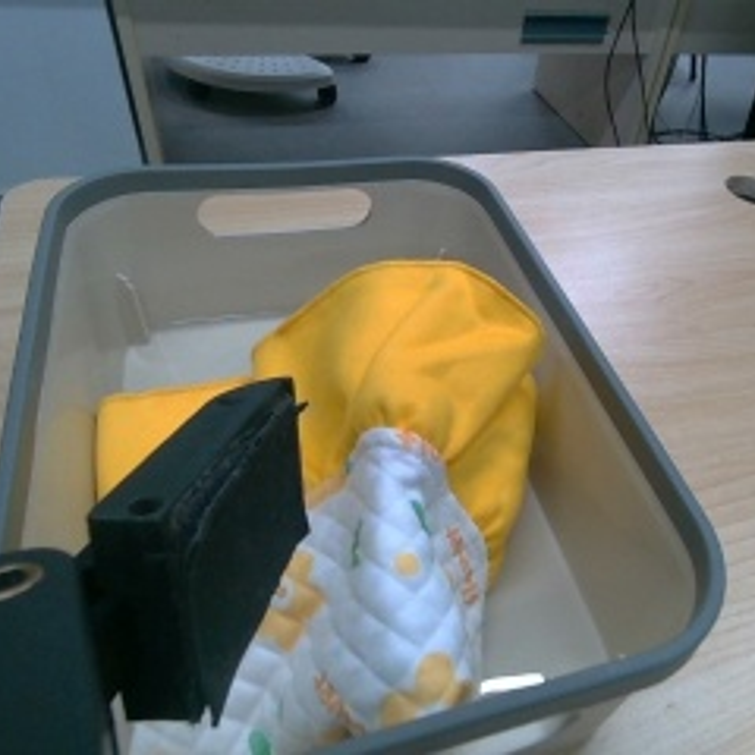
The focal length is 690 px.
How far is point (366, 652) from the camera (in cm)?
18.1
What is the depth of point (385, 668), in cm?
17.7
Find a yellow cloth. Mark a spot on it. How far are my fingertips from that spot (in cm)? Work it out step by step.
Where the fingertips would meet: at (536, 423), depth: about 11.4 cm
Yellow cloth: at (407, 353), depth: about 22.6 cm
Ahead = object depth - fingertip depth = 22.6 - 11.4 = 11.2 cm
Right of the fingertips: about -3.3 cm
Down from the fingertips: about -1.5 cm
Distance = sqrt(ahead^2 + right^2 + down^2) = sqrt(11.2^2 + (-3.3)^2 + (-1.5)^2) = 11.8 cm
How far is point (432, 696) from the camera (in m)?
0.174
